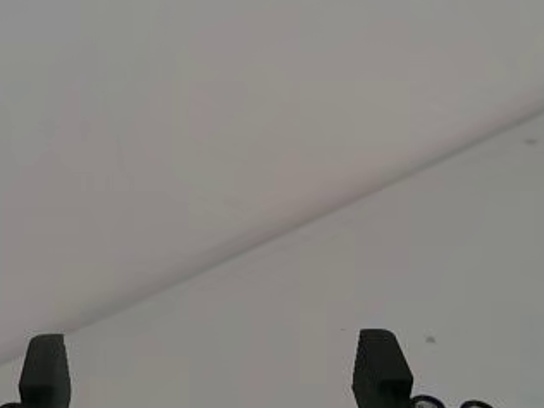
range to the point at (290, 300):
15.1 inches
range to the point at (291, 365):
13.1 inches
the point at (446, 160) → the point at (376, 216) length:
4.3 inches
